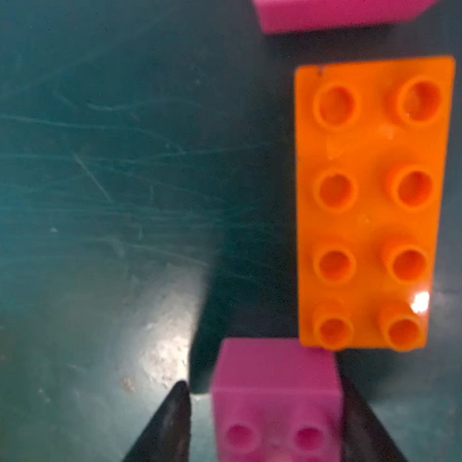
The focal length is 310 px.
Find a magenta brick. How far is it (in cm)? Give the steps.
Position in the image: (275, 391)
Opposite edges: (214, 423), (340, 425)
Size in pixels = √((340 − 214)² + (425 − 423)²) = 126 px
True size ≈ 3.1 cm
Distance = focal length × true size / size in pixels = 310 × 3.1 / 126 = 7.6 cm
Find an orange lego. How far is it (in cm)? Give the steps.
Position in the image: (371, 109)
Opposite edges: (375, 62), (375, 347)
Size in pixels = 347 − 62 = 285 px
True size ≈ 6.1 cm
Distance = focal length × true size / size in pixels = 310 × 6.1 / 285 = 6.6 cm
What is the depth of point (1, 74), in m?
0.081
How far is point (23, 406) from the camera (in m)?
0.108
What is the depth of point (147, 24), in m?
0.075
